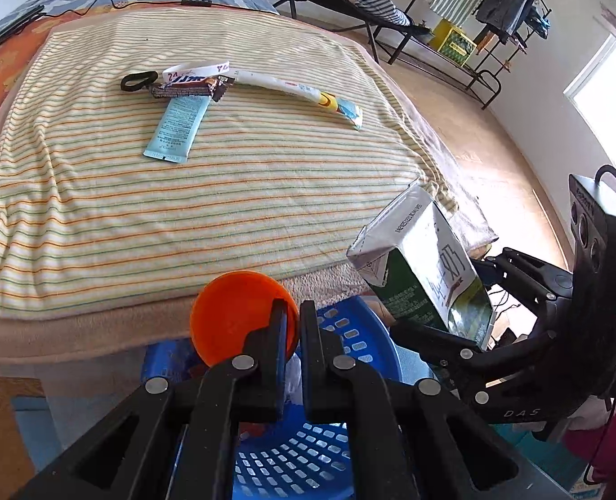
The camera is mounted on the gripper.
> Where along the depth axis is the spot at pixel <347, 224>, counting from the camera? [mm]
243 millimetres
> Please determine whether the spot at pixel <186, 404> is closer to the camera than the spot at pixel <316, 442>. Reply YES or NO.
YES
> The spot at pixel <154, 79> is it farther from camera than the spot at pixel <412, 139>? Reply YES or NO.
NO
> The spot at pixel <434, 168> closer than 640 millimetres to the lens? Reply YES or NO.
YES
> Find the depth of the spot at pixel <247, 119>. [mm]
247 millimetres
> How far from the spot at pixel <154, 79> is the spot at pixel <247, 119>? [mm]
112 millimetres
